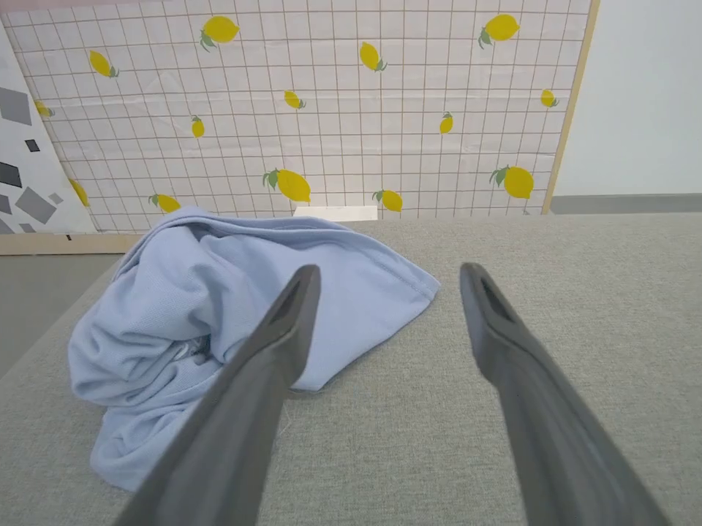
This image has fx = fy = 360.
For the surface at (199, 292) and the surface at (664, 129), whose distance to the camera is larger? Reply in plain English. -> The surface at (664, 129) is further.
Distance from camera: which is greater, the surface at (155, 319) or the surface at (141, 117)? Reply in plain English. -> I think the surface at (141, 117).
Need to know the nearer one: the surface at (447, 151) or the surface at (575, 180). Reply in plain English. -> The surface at (447, 151), by the look of it.
Distance of the surface at (141, 117) relative to the surface at (447, 151)? Reply in plain English. -> The distance is about 27.2 inches.
